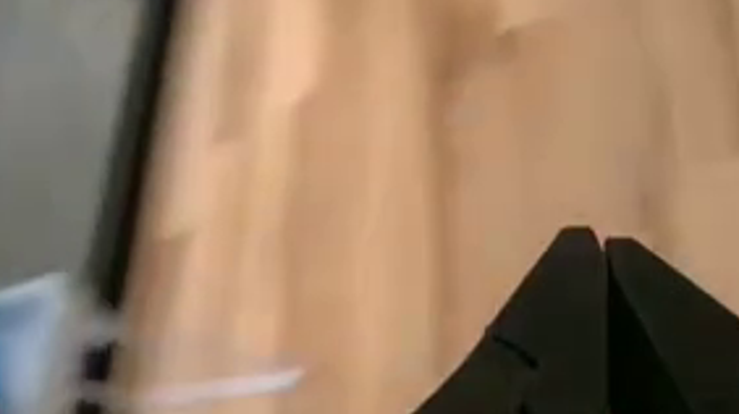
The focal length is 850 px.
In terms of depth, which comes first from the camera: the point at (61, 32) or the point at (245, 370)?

The point at (245, 370)

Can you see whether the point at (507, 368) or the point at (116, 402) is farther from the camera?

The point at (116, 402)

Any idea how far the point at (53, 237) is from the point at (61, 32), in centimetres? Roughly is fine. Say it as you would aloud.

Seventy centimetres

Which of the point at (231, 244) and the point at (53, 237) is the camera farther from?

The point at (53, 237)

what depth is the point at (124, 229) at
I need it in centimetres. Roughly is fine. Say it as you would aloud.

Fifty-nine centimetres

